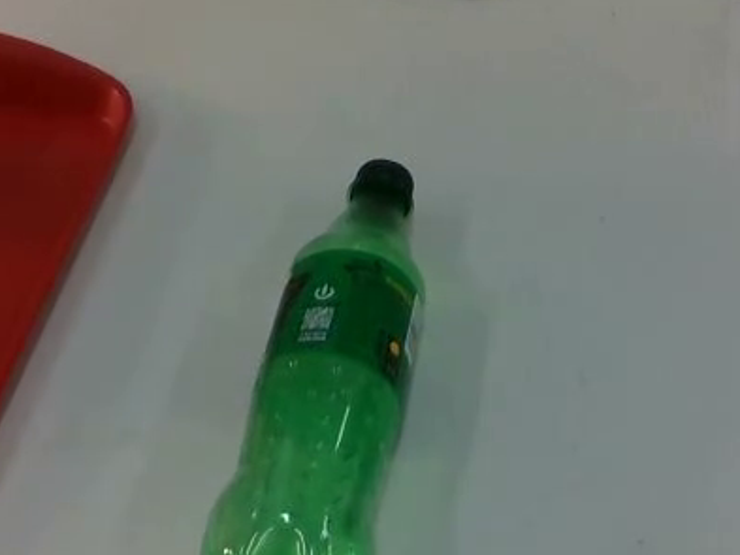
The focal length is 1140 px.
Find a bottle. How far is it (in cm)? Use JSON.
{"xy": [287, 550], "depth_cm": 40.9}
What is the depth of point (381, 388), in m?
0.452
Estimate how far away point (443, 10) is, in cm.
72.0
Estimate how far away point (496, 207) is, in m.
0.597
